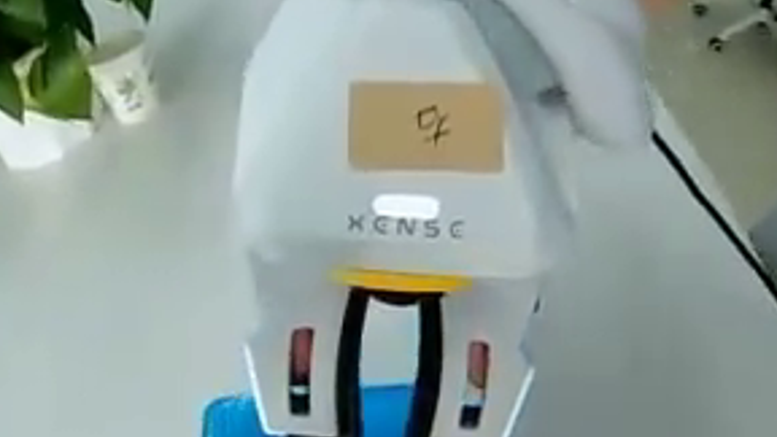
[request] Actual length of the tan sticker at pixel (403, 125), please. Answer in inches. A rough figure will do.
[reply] 1in
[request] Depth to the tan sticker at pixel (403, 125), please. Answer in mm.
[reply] 89mm
